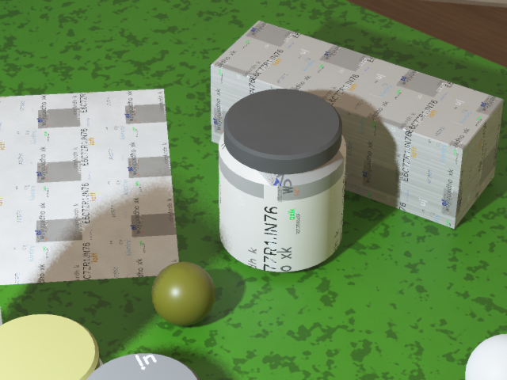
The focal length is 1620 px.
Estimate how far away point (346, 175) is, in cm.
111.6
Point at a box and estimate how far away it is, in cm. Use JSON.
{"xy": [384, 116], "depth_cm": 107.8}
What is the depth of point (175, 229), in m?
1.091
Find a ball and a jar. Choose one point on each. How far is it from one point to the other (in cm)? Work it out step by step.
Ball: at (183, 294), depth ≈ 99.2 cm
Jar: at (281, 180), depth ≈ 100.5 cm
Gap across the image ≈ 9.2 cm
Depth gap = 100.5 - 99.2 = 1.3 cm
Straight-line distance = √(gap across the image² + depth gap²) = √(9.2² + 1.3²) = 9.3 cm
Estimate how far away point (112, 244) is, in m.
1.078
